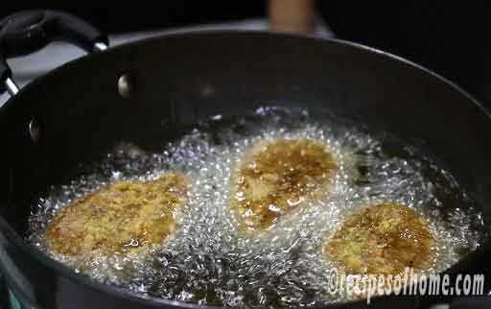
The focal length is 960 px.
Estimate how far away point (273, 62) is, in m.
0.57
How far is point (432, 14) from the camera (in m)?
0.58
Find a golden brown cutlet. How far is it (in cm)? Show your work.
Position in the image: (118, 218)
Opposite edges: (46, 243), (184, 196)
Apparent span = sqrt((184 - 46)^2 + (243 - 196)^2) = 146 px
Real span ≈ 7.5 cm
Distance = focal length * real span / apparent span = 960 * 7.5 / 146 = 49.3 cm
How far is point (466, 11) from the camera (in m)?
0.55
